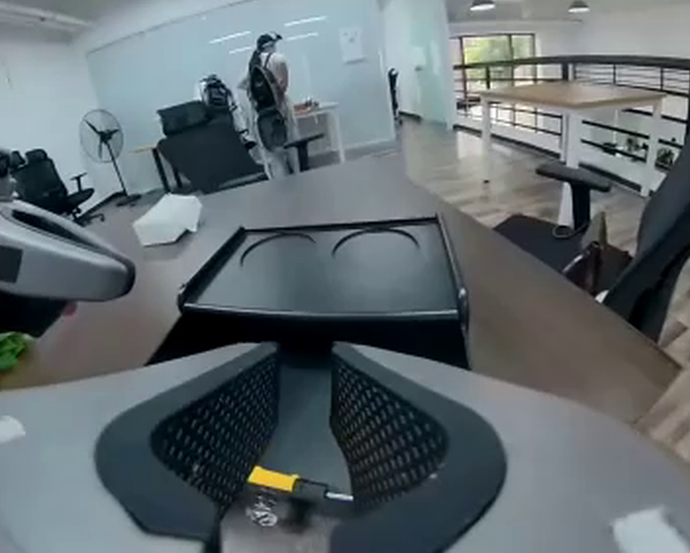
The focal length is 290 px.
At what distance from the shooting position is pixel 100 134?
272.7cm

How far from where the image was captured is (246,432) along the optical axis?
8.6cm

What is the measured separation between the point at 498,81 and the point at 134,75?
15.314ft

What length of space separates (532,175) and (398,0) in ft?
10.22

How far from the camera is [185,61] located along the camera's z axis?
102.60 inches

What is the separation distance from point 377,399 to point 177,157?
1.46m

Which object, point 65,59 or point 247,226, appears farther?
point 65,59

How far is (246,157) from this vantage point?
1.43 meters

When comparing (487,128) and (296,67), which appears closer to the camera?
(487,128)

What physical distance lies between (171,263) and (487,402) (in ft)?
1.66

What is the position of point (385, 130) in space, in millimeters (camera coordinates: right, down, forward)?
(548, -1823, 3445)

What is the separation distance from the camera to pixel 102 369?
0.901ft

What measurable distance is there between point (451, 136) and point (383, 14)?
198.4cm

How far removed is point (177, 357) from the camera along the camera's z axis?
0.25 meters

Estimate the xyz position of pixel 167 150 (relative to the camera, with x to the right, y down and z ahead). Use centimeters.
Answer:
(-83.4, -56.4, 114.8)

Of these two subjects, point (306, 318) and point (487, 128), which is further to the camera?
point (487, 128)

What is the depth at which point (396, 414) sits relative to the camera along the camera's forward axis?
0.08 m

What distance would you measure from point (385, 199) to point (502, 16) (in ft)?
17.22

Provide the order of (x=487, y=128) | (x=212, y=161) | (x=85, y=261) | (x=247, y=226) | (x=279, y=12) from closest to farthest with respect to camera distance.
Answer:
(x=85, y=261)
(x=247, y=226)
(x=212, y=161)
(x=487, y=128)
(x=279, y=12)

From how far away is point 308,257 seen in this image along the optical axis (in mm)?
293

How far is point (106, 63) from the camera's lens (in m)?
2.42

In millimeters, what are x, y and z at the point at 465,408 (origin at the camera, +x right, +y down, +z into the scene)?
(30, 33, 72)

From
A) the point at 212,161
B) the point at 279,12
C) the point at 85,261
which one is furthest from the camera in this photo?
the point at 279,12
